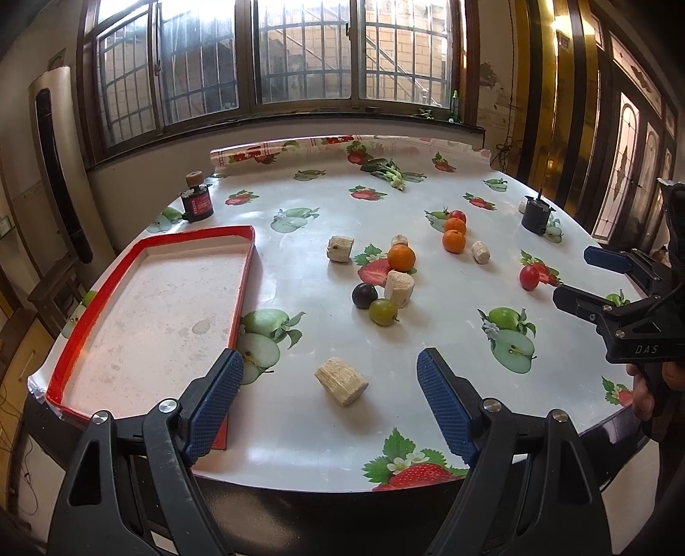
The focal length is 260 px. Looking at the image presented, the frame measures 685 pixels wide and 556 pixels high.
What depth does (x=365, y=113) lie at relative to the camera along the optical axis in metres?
1.211

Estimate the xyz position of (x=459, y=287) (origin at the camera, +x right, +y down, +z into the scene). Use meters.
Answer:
(0.160, 0.008, 0.296)

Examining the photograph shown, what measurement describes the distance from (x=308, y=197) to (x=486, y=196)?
1.447 feet

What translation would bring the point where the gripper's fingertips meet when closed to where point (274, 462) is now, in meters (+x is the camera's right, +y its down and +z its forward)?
(-0.039, 0.096, 0.023)

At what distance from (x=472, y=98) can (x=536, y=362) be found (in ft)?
5.108

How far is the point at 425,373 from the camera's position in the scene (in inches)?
4.25

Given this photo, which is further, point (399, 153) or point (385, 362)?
point (399, 153)

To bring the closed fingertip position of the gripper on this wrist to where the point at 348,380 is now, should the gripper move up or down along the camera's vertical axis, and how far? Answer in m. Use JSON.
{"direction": "down", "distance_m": 0.038}

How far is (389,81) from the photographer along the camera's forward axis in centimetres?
125.7

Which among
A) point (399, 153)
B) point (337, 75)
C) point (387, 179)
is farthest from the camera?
point (337, 75)

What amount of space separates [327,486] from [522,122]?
184.3 centimetres

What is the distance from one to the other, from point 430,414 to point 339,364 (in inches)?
3.37

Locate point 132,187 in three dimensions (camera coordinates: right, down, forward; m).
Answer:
(-1.406, -0.670, 1.413)

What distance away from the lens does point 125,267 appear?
0.997 ft

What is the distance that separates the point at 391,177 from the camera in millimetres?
567

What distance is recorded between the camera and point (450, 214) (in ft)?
1.352

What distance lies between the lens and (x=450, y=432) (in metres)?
0.075

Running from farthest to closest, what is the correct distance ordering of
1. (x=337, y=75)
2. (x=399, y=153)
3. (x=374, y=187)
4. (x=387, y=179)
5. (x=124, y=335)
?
(x=337, y=75)
(x=399, y=153)
(x=387, y=179)
(x=374, y=187)
(x=124, y=335)

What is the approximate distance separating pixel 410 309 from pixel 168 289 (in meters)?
0.295

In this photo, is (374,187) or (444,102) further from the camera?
(444,102)

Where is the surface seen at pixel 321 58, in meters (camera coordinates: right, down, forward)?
(-0.048, -1.345, 1.175)

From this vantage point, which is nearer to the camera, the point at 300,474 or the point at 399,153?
the point at 300,474

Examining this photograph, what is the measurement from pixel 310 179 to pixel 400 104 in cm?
109.3

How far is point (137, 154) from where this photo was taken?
50.84 inches

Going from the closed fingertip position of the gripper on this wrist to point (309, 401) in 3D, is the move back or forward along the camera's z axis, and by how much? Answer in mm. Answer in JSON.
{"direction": "forward", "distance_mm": 65}

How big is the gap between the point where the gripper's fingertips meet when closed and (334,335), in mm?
119

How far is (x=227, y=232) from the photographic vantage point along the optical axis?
1.205 feet
